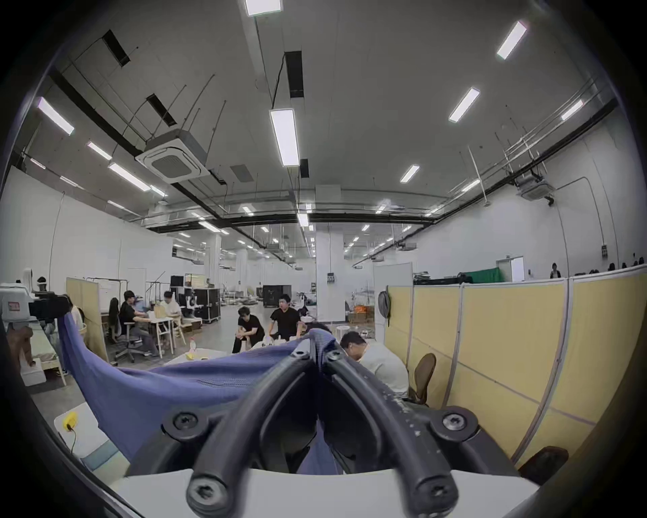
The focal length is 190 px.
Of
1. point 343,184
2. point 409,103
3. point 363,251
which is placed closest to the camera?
point 409,103

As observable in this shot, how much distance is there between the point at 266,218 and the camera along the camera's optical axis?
623.0cm

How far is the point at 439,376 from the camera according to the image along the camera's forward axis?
56.14 inches

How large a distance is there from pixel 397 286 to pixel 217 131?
553.1cm

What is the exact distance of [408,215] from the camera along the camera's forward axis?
6.720 meters

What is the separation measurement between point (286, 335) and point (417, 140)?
593.5 centimetres

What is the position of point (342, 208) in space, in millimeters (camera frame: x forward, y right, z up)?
(6809, 693, 1874)

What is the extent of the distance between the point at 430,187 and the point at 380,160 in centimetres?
296.1

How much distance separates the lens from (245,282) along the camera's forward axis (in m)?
7.446

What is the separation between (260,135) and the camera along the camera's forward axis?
4.203m

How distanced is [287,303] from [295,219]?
358.8 centimetres

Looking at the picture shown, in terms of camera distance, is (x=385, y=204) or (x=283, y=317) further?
(x=385, y=204)

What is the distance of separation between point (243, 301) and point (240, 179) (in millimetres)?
4793

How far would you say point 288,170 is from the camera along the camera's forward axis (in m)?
5.776

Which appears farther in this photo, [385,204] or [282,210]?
[385,204]

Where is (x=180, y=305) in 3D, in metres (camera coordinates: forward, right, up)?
(4.959, -4.654, -1.497)

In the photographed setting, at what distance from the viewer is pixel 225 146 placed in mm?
4409

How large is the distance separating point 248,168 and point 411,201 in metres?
6.516

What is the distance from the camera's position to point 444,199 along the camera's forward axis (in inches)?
292.03

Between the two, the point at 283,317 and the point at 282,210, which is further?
the point at 282,210

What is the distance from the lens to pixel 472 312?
1170 millimetres

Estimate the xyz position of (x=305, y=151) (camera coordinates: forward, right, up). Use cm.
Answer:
(516.7, -54.6, 323.7)

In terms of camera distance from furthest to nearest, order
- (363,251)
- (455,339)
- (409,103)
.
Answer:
(363,251) → (409,103) → (455,339)
